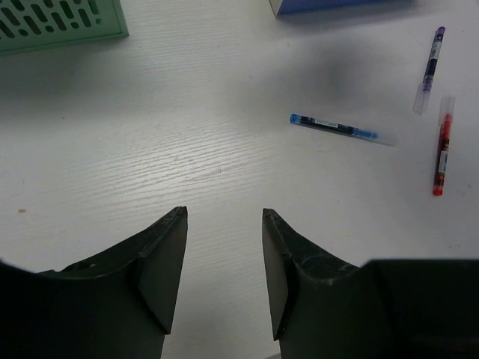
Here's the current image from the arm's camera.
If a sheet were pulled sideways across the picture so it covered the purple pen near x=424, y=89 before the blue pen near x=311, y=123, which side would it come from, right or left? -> right
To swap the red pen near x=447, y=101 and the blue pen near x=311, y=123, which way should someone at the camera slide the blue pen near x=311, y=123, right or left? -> right
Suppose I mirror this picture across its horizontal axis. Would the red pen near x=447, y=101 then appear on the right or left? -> right
